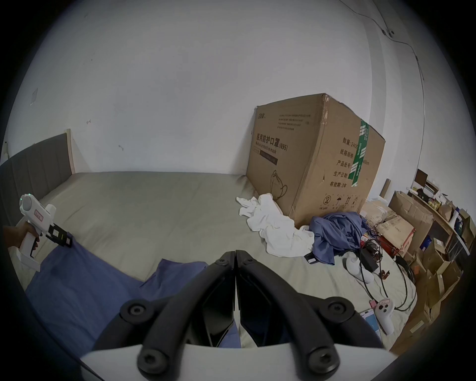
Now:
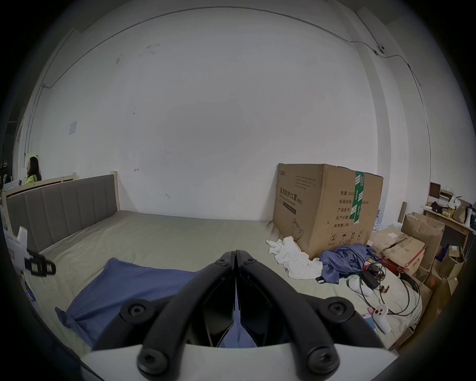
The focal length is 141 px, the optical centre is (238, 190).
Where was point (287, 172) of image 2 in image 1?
[267, 113]
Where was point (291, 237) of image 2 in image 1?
[269, 195]
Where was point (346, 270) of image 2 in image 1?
[342, 246]
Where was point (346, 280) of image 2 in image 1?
[342, 259]
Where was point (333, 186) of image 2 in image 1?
[335, 128]
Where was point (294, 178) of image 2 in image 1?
[277, 119]
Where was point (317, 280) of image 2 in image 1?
[306, 258]
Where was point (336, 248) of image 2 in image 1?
[330, 214]
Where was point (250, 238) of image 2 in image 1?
[215, 194]
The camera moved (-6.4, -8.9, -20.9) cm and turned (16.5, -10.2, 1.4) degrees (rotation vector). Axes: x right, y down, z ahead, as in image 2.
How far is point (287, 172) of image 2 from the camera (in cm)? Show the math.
In image 1: (267, 113)
Lens distortion: too large to triangulate
Estimated depth ≈ 93.9 cm
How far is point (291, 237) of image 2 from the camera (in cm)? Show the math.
In image 1: (269, 195)
Lens distortion: small
With the camera's turn undone = (269, 195) rotated by (-16.5, 10.2, -1.4) degrees = (300, 238)
Disparity in x = 300 - 291 = 9 px, too small to triangulate
Estimated depth ≈ 73.2 cm
